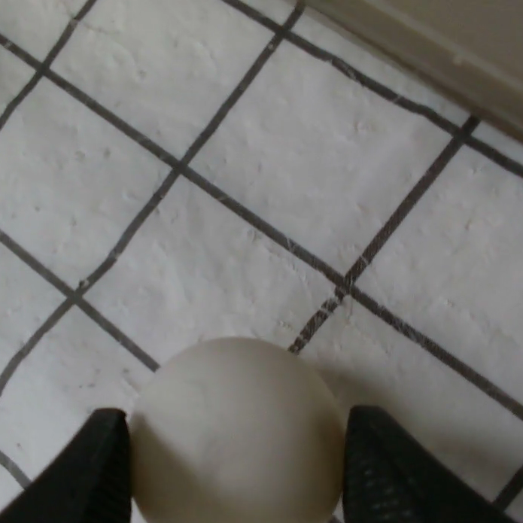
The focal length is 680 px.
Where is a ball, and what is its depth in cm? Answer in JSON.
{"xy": [238, 424], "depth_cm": 10.4}
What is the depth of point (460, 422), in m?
0.13
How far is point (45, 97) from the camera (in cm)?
16.9
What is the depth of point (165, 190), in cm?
15.6
